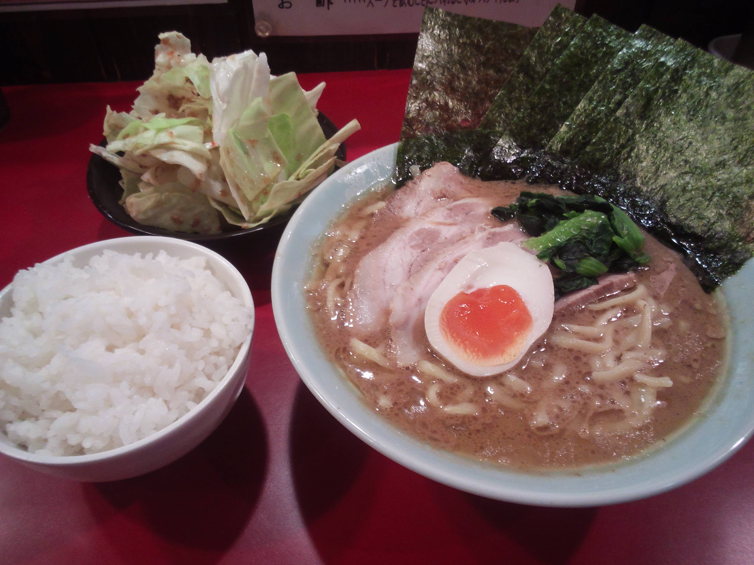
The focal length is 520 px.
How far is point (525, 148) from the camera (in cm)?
28.4
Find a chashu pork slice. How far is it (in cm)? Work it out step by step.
Location: (408, 258)
Opposite edges: (347, 314), (482, 198)
Size in pixels = √((482 − 347)² + (314 − 198)²) = 178 px
True size ≈ 8.1 cm
Distance = focal length × true size ÷ size in pixels = 520 × 8.1 ÷ 178 = 23.7 cm
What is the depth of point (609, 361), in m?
0.204
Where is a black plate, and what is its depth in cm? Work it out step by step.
Location: (120, 218)
Opposite edges: (96, 205), (345, 160)
Size in pixels = √((345 − 96)² + (205 − 160)²) = 253 px
True size ≈ 13.5 cm
Distance = focal length × true size ÷ size in pixels = 520 × 13.5 ÷ 253 = 27.7 cm
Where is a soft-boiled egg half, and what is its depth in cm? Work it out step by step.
Location: (491, 310)
Opposite edges: (445, 358), (536, 258)
Size in pixels = √((536 − 445)² + (358 − 258)²) = 135 px
True size ≈ 5.4 cm
Distance = focal length × true size ÷ size in pixels = 520 × 5.4 ÷ 135 = 20.8 cm
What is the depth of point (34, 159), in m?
0.362
